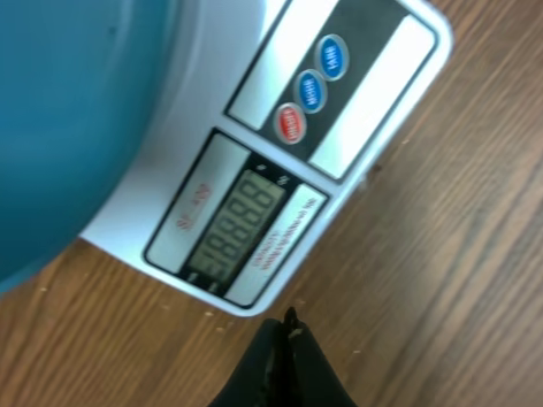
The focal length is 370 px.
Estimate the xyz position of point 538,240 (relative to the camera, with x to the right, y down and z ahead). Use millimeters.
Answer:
(126, 18, 169)

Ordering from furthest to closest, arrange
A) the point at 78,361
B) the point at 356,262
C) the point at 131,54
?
the point at 78,361
the point at 356,262
the point at 131,54

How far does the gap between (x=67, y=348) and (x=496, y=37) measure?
260 millimetres

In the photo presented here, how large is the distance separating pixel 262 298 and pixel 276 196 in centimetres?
5.1

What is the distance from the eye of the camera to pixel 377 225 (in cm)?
17.4

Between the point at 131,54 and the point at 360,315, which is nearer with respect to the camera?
the point at 131,54

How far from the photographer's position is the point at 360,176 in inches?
6.06

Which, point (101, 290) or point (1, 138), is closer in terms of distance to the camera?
point (1, 138)

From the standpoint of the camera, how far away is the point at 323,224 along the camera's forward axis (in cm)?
16.1

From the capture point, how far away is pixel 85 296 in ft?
0.654

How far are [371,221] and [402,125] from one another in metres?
0.045

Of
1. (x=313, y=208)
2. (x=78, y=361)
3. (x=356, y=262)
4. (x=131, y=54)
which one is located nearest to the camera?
(x=131, y=54)

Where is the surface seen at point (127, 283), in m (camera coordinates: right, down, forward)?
(-0.074, 0.041, 0.195)

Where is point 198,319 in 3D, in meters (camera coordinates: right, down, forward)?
(-0.038, 0.061, 0.197)

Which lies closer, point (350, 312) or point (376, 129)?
point (376, 129)

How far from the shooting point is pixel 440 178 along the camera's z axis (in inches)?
6.50

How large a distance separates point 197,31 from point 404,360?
0.605 ft

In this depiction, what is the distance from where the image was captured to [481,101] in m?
0.154

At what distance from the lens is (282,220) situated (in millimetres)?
160

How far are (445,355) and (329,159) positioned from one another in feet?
0.415

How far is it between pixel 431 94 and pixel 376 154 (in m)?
0.037

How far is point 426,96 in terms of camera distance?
156mm

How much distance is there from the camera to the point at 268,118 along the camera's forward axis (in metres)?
0.145
